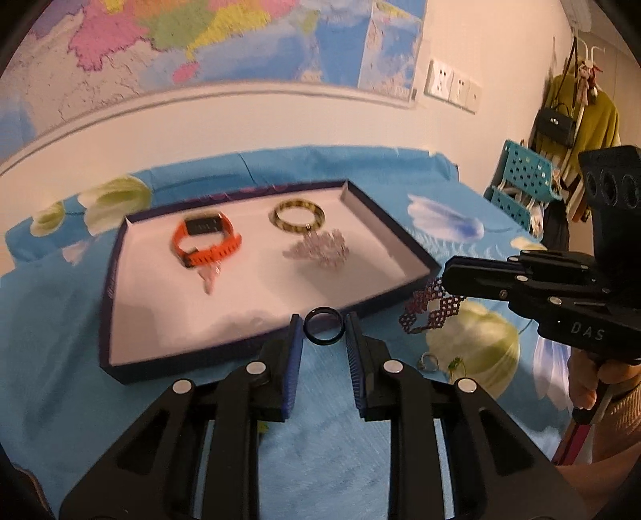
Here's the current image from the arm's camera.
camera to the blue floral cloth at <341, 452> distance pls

4.7 in.

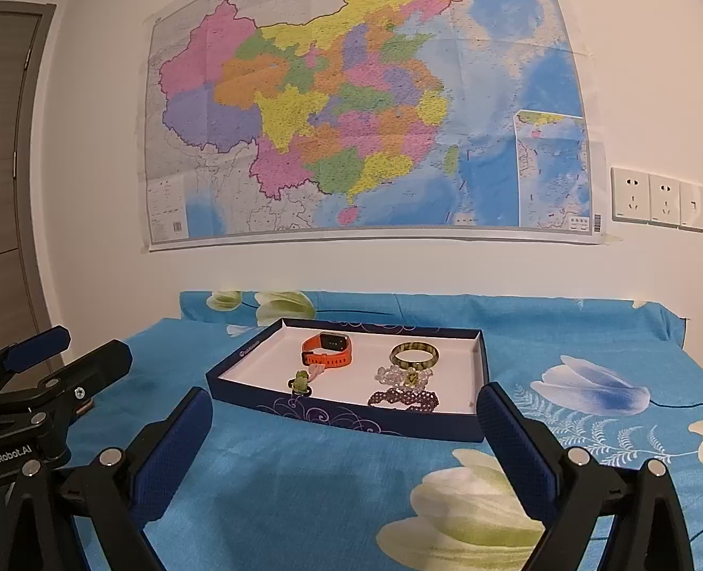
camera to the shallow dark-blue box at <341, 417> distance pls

11.1 in.

